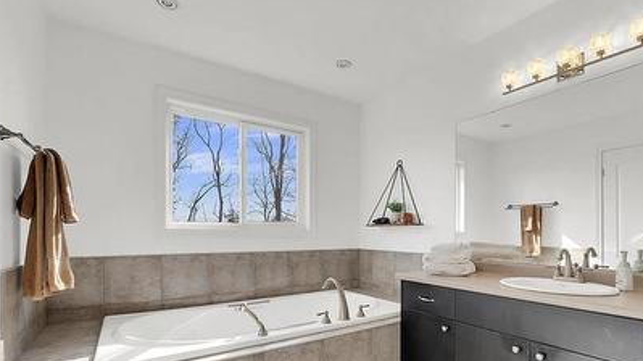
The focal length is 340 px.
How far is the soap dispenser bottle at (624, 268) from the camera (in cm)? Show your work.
Endpoints: (624, 251), (624, 291)
Actual span ≈ 19.1 cm
Span in the image = 291 - 251 = 40 px
Depth = focal length * actual span / span in the image = 340 * 19.1 / 40 = 162.4 cm
